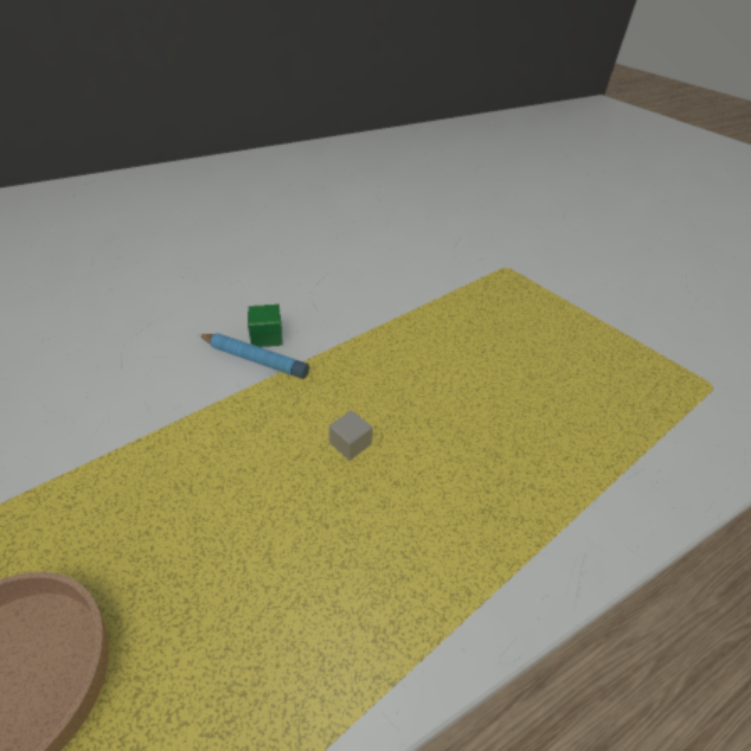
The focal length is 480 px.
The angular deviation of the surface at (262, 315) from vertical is 90°.
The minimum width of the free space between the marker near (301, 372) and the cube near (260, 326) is 0.5 centimeters.
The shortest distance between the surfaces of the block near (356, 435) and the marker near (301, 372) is 6.7 centimeters.
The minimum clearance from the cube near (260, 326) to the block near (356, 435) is 12.1 centimeters.
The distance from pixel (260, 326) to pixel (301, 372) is 6.2 centimeters.
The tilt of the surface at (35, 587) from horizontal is 80°.
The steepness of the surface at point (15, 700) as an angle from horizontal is 0°.
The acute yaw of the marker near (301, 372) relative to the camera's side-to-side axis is 23°.
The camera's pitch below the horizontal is 44°.
